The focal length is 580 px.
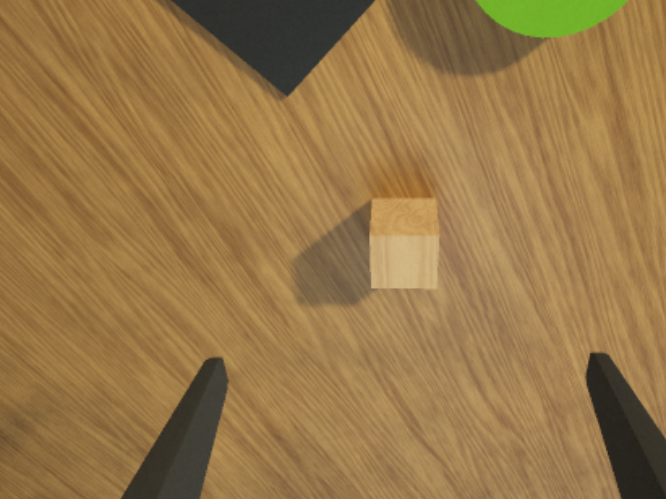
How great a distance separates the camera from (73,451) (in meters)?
0.422

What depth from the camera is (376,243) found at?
25.3 cm

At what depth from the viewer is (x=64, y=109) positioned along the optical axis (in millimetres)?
262

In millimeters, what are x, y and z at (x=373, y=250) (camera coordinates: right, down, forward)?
(19, 0, 255)

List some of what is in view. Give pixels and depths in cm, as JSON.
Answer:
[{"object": "block", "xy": [404, 243], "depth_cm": 25.1}]

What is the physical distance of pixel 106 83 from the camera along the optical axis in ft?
0.827

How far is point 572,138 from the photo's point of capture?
0.803 feet

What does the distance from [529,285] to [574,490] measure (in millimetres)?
197

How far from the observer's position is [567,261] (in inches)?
11.24

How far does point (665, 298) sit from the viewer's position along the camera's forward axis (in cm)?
29.4

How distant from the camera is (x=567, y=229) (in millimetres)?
274

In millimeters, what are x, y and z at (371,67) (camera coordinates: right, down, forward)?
(17, -75, 235)
